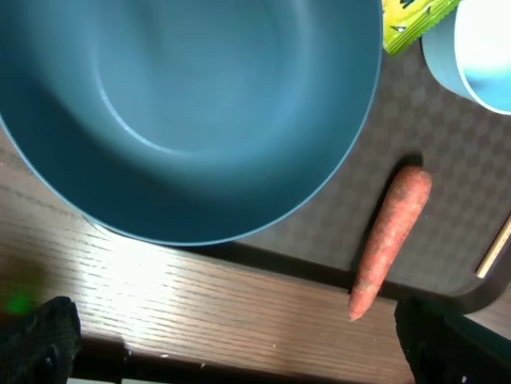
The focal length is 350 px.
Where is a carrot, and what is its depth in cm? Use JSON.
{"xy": [408, 192], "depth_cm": 26.0}
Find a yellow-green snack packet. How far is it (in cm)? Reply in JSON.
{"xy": [413, 16], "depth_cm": 20.3}
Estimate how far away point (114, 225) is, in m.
0.18
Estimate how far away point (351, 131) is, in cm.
21.3
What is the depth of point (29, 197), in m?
0.23
